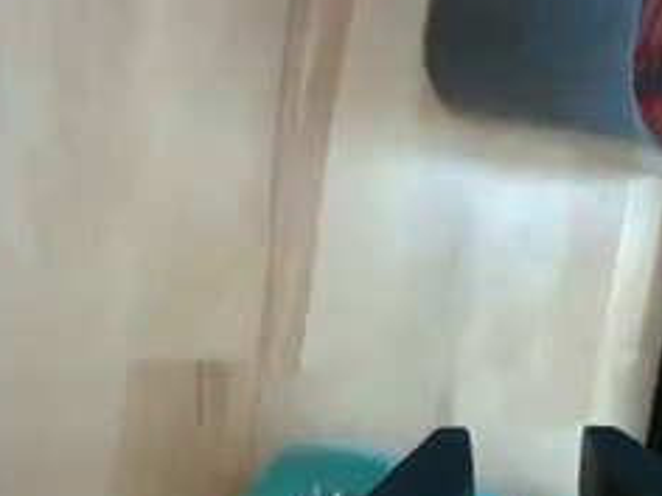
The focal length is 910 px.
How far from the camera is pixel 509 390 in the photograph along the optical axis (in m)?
0.344

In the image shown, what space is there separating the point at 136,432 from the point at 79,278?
4.5 centimetres

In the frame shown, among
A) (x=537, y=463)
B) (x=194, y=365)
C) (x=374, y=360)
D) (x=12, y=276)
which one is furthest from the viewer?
(x=537, y=463)

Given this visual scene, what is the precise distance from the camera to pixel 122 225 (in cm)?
23.8

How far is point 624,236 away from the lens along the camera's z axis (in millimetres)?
379

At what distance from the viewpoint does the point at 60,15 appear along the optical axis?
0.222 m

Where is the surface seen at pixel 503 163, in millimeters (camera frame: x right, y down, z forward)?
(62, -30, 324)

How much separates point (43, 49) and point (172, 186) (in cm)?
4.5

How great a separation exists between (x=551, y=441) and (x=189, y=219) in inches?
7.62

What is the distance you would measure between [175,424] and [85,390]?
0.028 m

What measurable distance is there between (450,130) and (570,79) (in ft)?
0.221

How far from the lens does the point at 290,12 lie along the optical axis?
0.260 meters

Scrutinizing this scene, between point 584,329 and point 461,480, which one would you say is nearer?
point 461,480

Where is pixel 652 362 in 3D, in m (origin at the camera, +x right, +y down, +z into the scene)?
(0.150, 0.053, 0.409)

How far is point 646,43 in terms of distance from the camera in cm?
28.3

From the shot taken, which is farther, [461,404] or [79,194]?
[461,404]

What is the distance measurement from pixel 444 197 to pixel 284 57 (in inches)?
3.04

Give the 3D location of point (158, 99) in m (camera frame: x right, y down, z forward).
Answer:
(-0.042, -0.037, 0.239)

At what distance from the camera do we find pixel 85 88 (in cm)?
22.8

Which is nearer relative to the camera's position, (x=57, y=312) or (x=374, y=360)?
(x=57, y=312)

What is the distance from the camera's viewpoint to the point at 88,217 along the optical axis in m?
0.232

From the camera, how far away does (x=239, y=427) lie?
268 mm

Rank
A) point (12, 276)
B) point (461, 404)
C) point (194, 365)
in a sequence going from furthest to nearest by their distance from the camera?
point (461, 404) → point (194, 365) → point (12, 276)
